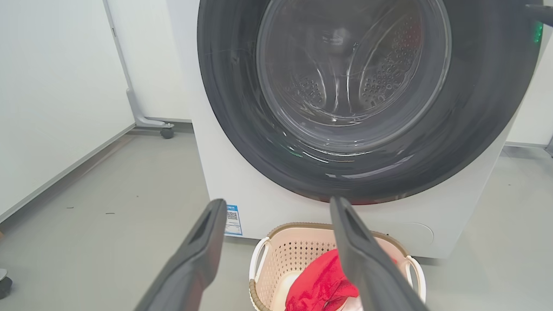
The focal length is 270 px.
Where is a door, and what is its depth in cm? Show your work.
Position in the image: (484, 104)
Opposite edges: (204, 87), (527, 87)
Apparent span = 527 - 204 = 323 px
Actual span ≈ 45.8 cm
Distance from the camera = focal length · actual span / apparent span = 270 · 45.8 / 323 = 38.3 cm
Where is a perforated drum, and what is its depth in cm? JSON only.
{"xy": [382, 78], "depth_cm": 45.6}
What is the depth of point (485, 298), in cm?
54.1
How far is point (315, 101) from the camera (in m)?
0.518
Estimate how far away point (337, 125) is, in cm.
51.9
